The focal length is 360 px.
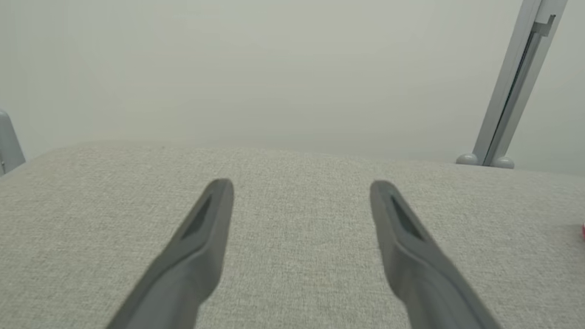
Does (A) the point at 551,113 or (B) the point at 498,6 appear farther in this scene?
(A) the point at 551,113

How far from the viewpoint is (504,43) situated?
1.921 feet

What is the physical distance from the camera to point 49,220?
0.293 meters

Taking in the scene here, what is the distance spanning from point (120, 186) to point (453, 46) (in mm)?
548

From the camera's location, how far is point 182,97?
0.718 metres

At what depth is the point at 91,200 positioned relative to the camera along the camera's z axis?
0.319m

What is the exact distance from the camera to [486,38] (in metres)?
0.586

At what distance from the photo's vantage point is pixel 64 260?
253 mm

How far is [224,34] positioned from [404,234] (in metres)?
0.631

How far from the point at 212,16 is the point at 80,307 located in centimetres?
53.6

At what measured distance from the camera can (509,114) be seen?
25.56 inches

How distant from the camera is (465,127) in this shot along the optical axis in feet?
2.187

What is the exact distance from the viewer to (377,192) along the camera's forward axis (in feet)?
0.321

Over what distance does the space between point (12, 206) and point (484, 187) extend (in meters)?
0.431

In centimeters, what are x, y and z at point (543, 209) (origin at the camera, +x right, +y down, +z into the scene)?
(22.6, 4.1, 31.3)

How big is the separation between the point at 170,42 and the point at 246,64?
140 millimetres

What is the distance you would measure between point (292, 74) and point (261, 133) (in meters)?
0.137

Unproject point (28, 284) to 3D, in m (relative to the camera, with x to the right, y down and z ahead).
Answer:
(-0.167, 0.076, 0.235)

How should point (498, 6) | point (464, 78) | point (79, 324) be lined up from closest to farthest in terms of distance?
1. point (79, 324)
2. point (498, 6)
3. point (464, 78)

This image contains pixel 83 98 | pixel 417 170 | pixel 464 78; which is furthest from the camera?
pixel 83 98

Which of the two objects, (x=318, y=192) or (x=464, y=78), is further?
(x=464, y=78)

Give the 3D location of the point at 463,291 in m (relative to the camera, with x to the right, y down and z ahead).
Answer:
(0.033, 0.024, 0.068)

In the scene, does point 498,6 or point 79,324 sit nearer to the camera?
point 79,324
